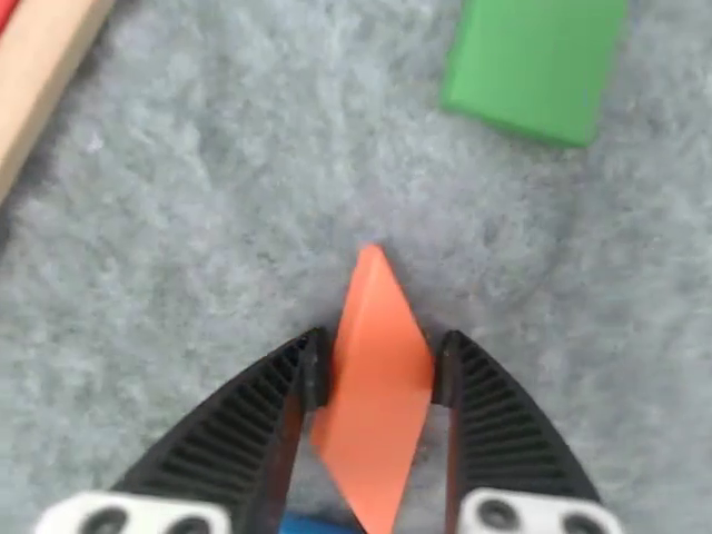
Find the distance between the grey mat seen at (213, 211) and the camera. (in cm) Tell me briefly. 10.9 centimeters or so.
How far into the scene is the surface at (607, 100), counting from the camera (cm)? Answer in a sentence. I'd say 12.4 centimeters.
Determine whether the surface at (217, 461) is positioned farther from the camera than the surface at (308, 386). No.
